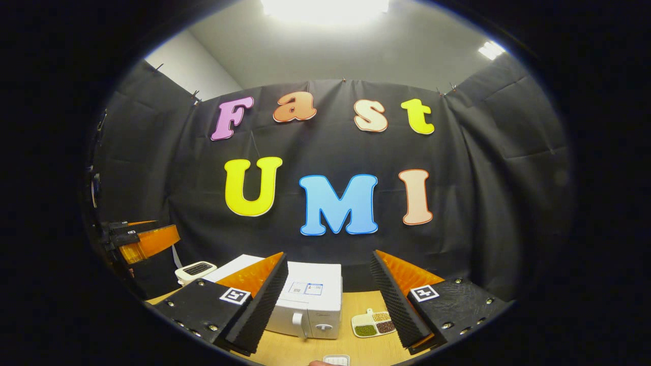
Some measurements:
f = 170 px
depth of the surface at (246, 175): 73.2 centimeters
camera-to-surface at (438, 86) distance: 77.1 centimeters
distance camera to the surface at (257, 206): 71.0 centimeters
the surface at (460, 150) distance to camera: 67.2 centimeters
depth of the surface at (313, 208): 72.2 centimeters
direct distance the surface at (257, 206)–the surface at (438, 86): 152.1 centimeters
